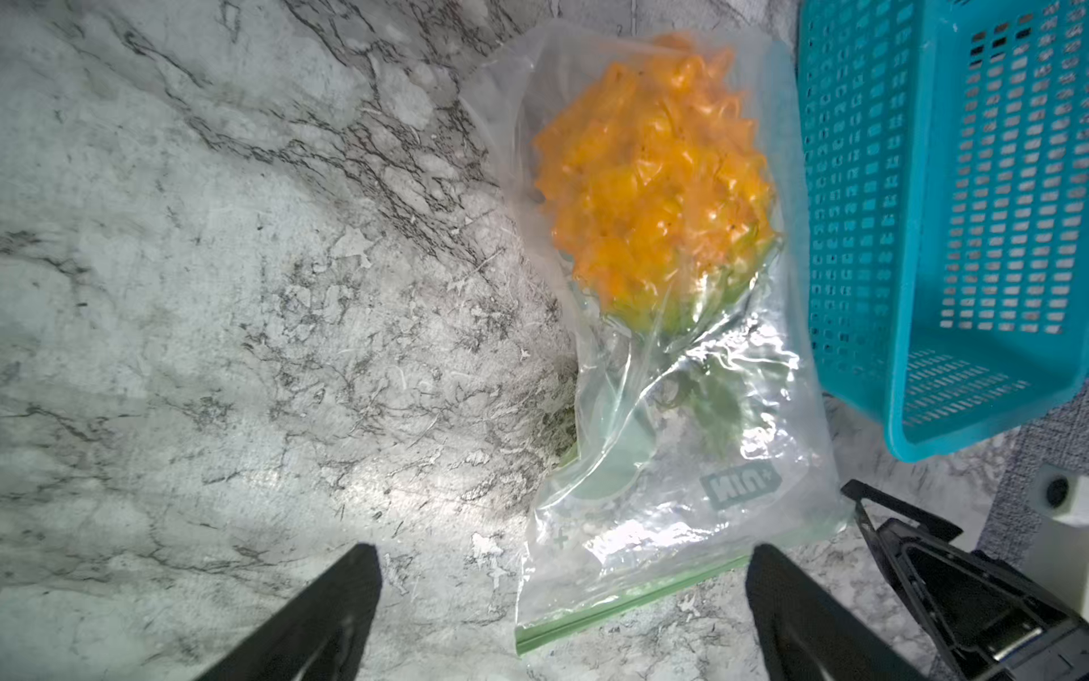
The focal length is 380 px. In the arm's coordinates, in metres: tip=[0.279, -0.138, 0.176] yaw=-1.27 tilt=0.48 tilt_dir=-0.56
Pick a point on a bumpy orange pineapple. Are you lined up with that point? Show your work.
Bumpy orange pineapple: pixel (654, 189)
Going straight down, the gripper lands at: (463, 388)
Offset right in the image ≈ 0.071 m
Offset up in the image ≈ 0.100 m
Image right, in the arm's axes = (cos(yaw), sin(yaw)) = (cos(-1.27), sin(-1.27)) = (0.296, -0.955)
Image up, in the arm's axes = (-sin(yaw), cos(yaw)) = (0.955, 0.296)
Move = offset right × image right + offset up × image up = 0.071 × (0.296, -0.955) + 0.100 × (0.955, 0.296) = (0.117, -0.038) m
New position = tip + move = (0.279, -0.138) + (0.117, -0.038) = (0.396, -0.176) m
Length of the move = √(0.117² + (-0.038)²) = 0.123 m
Lined up (within 0.02 m)? 0.123 ≥ 0.02, so no
